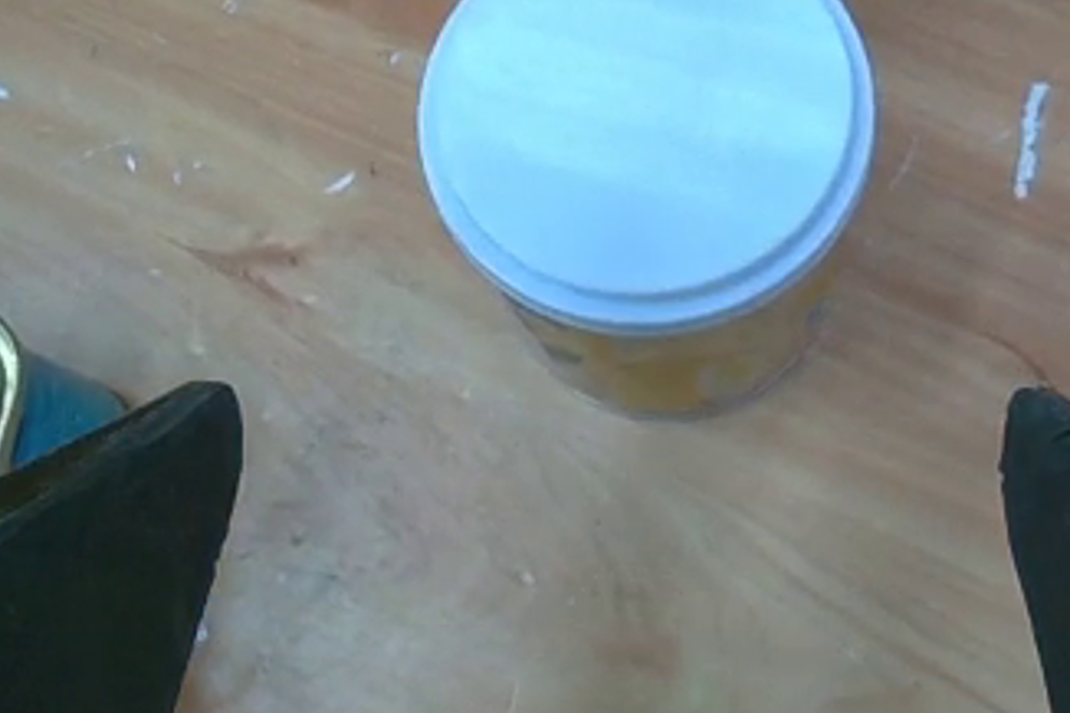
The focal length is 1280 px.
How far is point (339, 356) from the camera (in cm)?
25.1
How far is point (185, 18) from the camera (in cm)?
27.7
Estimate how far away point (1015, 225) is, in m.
0.253
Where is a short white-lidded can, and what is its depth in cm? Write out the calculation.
Position in the image: (648, 113)
Edges: (424, 78), (846, 223)
Size in the image = √((846 − 424)² + (223 − 78)²) = 446 px
Physical size ≈ 6.4 cm
Distance from the camera = focal length × physical size / size in the image = 1280 × 6.4 / 446 = 18.4 cm
